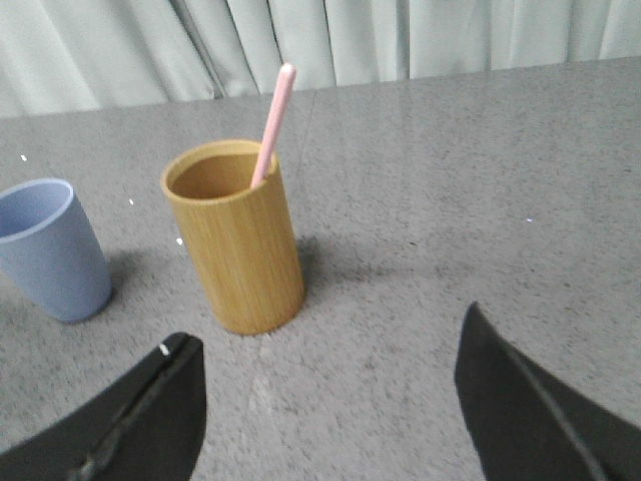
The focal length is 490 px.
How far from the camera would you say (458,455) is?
298 mm

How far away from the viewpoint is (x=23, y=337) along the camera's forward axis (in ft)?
1.412

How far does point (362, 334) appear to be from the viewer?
378mm

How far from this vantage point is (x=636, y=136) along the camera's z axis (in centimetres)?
52.8

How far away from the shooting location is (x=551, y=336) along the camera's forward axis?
353 millimetres

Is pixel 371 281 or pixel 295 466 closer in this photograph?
pixel 295 466

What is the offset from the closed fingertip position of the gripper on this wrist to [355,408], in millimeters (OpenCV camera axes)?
(22, 88, 214)

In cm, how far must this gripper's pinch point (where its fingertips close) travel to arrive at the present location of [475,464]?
22.5

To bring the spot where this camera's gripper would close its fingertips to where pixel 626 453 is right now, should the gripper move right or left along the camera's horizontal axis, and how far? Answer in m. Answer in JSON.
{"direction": "right", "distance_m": 0.037}

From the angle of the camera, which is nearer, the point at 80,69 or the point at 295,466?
the point at 295,466

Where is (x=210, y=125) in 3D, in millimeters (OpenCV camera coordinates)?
(-151, -146, 699)

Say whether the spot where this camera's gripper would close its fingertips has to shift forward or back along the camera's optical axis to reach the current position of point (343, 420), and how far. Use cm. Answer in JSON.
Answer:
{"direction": "forward", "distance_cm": 20.9}

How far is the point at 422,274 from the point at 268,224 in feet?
0.496

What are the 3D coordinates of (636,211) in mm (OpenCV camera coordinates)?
(281, -15, 438)

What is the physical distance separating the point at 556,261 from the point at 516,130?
21.9 centimetres

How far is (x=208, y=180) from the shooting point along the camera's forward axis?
1.247ft

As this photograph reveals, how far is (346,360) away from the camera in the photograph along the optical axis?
362 millimetres

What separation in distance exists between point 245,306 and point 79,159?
0.436m

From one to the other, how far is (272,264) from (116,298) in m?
0.181

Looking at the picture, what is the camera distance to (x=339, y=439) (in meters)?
0.317

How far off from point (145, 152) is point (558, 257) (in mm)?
516

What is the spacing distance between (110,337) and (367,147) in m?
0.347

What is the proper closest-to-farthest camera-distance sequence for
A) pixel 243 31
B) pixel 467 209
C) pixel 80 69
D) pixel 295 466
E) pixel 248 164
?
pixel 295 466 < pixel 248 164 < pixel 467 209 < pixel 243 31 < pixel 80 69

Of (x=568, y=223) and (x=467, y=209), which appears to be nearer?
(x=568, y=223)

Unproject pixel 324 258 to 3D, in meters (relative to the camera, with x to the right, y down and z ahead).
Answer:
(0.006, 0.027, 0.451)

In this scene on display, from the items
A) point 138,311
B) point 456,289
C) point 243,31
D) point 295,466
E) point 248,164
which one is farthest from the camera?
point 243,31

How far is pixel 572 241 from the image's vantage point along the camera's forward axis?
1.385 feet
